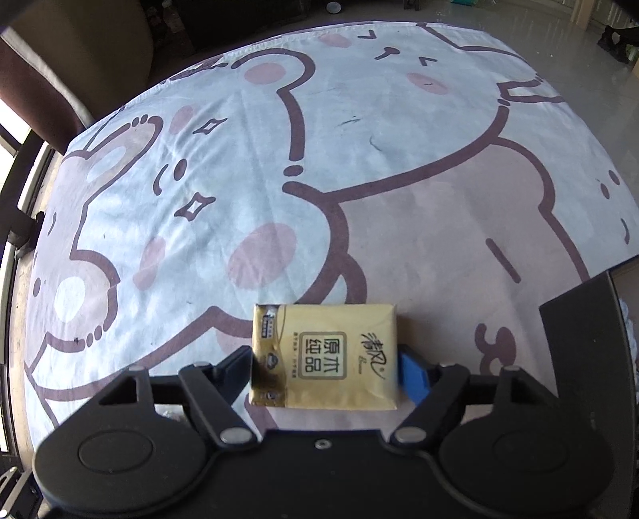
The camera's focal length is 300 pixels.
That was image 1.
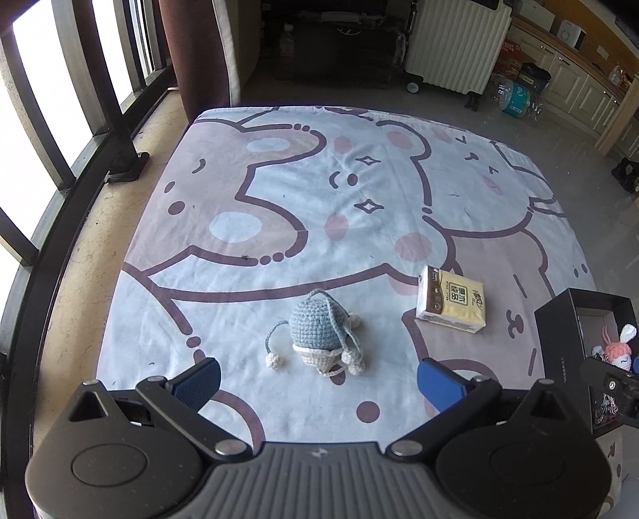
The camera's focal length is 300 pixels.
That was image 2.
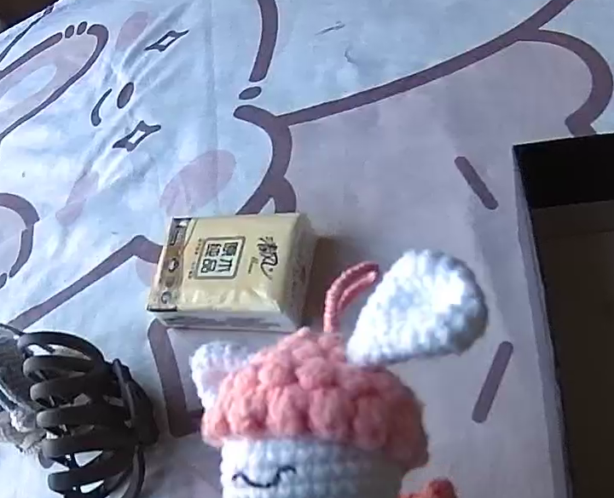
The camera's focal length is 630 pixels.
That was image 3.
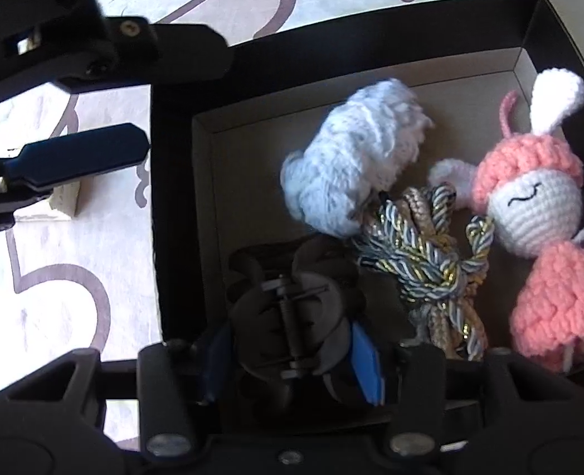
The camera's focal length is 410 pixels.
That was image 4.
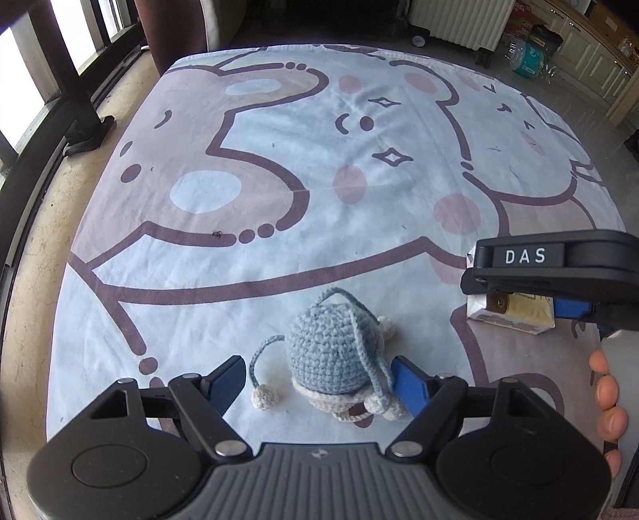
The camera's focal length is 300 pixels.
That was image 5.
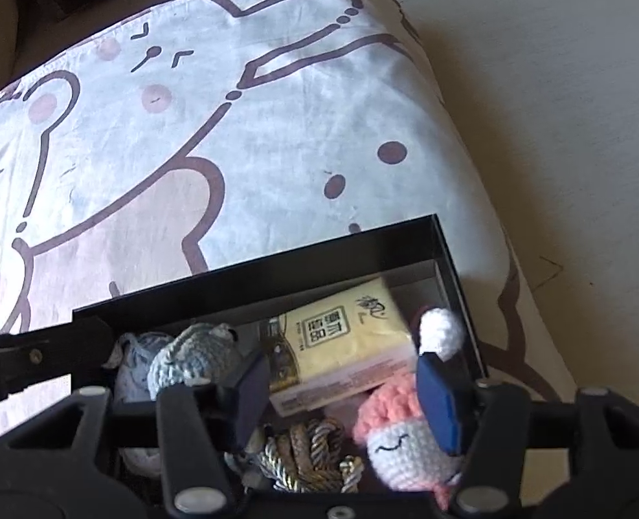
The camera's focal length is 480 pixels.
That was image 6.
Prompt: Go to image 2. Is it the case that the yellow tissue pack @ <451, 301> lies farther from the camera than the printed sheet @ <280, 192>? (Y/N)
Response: N

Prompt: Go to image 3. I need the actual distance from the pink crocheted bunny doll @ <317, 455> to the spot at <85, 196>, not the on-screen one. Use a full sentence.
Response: The pink crocheted bunny doll @ <317, 455> and the spot at <85, 196> are 33.8cm apart.

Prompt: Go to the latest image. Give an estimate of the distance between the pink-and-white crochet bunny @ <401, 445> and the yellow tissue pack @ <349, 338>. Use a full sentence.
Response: The Euclidean distance from the pink-and-white crochet bunny @ <401, 445> to the yellow tissue pack @ <349, 338> measures 5.8cm.

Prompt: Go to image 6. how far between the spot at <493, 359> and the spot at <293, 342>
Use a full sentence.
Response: The distance from the spot at <493, 359> to the spot at <293, 342> is 11.0cm.

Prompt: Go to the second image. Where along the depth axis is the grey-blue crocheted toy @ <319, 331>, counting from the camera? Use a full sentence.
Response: The range from the camera to the grey-blue crocheted toy @ <319, 331> is 23.6cm.

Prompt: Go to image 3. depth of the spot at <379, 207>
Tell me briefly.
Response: The spot at <379, 207> lies at roughly 32.0cm from the camera.

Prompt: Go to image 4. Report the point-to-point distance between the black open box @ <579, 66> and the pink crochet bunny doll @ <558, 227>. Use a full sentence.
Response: The pink crochet bunny doll @ <558, 227> lies at a distance from the black open box @ <579, 66> of about 7.3cm.

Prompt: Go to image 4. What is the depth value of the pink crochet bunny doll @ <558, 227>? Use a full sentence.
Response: The pink crochet bunny doll @ <558, 227> appears at a camera distance of 14.5cm.

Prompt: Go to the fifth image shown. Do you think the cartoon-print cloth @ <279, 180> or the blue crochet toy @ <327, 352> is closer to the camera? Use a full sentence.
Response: Out of the cartoon-print cloth @ <279, 180> and the blue crochet toy @ <327, 352>, closest to the camera is the blue crochet toy.

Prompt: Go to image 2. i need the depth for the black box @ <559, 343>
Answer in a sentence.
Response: The distance between the camera and the black box @ <559, 343> comes out to 25.9cm.

